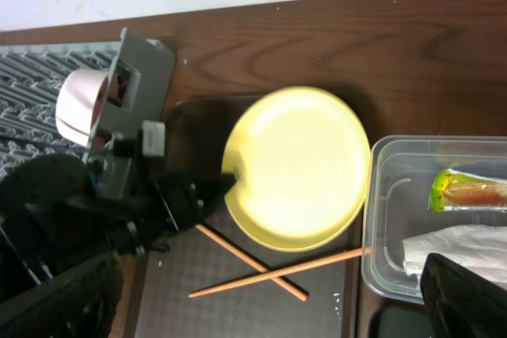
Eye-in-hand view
Relative to the jaws, the side-to-side position of the wrapper at (500, 192) is 22.0 centimetres right.
In the gripper's forward direction, the gap from the tips to the wrapper at (500, 192) measures 18.0 centimetres.
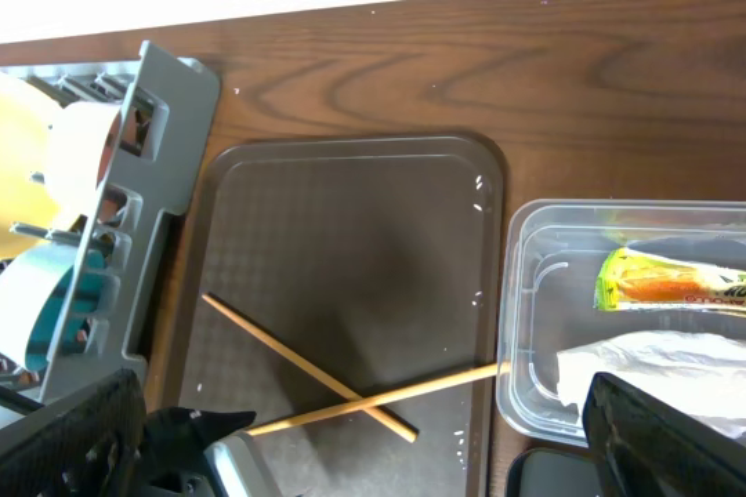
Relative to the jaws, the side-to-side position of the wrapper at (701, 280) is 21.9 centimetres right.
In the gripper's forward direction, the gap from the tips to the wrapper at (701, 280) measures 18.0 centimetres.
